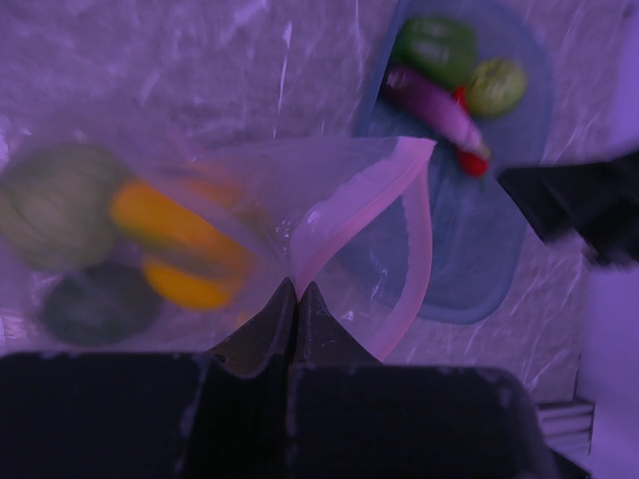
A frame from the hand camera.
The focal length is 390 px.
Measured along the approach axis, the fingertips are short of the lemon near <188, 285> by nine centimetres.
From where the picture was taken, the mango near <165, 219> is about twenty-nine centimetres away.
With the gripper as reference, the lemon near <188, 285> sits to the left.
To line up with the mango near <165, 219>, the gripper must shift left.
